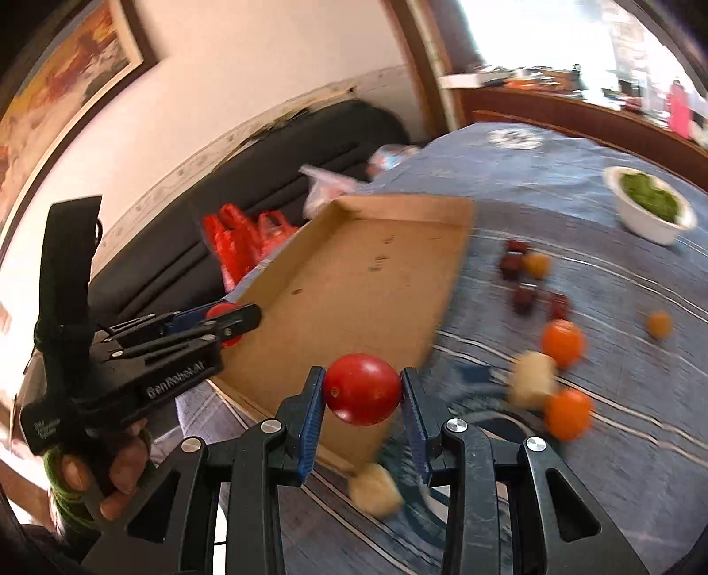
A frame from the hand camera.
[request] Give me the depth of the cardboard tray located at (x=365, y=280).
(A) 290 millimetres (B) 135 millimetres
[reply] (A) 290 millimetres
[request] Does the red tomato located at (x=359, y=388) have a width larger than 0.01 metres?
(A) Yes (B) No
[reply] (A) Yes
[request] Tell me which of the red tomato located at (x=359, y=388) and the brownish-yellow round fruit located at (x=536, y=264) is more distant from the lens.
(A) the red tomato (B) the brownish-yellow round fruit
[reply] (B) the brownish-yellow round fruit
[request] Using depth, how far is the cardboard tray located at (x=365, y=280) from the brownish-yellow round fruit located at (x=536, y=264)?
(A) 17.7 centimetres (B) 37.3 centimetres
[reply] (A) 17.7 centimetres
